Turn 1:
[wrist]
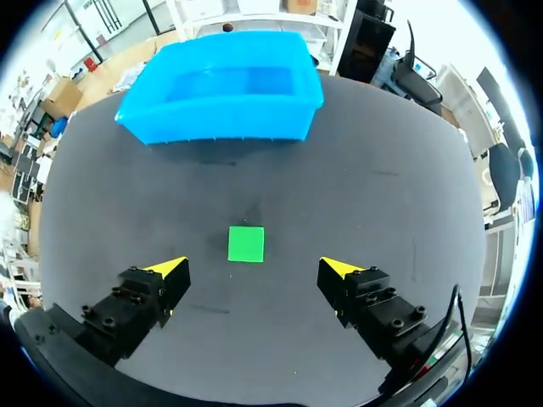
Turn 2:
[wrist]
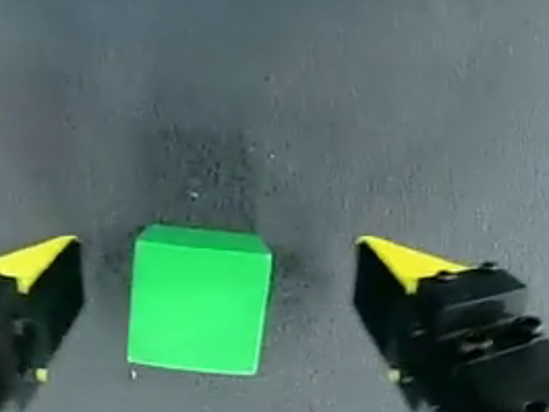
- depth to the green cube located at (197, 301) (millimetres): 88
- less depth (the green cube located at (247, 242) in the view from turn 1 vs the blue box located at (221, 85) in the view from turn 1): green cube
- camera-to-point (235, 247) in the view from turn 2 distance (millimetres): 95
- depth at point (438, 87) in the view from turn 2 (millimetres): 119
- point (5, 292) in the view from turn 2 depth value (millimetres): 72
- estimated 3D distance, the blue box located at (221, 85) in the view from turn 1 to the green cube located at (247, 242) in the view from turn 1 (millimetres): 226
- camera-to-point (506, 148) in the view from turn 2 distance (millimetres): 123
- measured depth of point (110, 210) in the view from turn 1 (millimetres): 179
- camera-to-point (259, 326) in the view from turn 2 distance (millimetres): 91
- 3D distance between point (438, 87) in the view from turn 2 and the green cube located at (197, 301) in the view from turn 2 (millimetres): 88
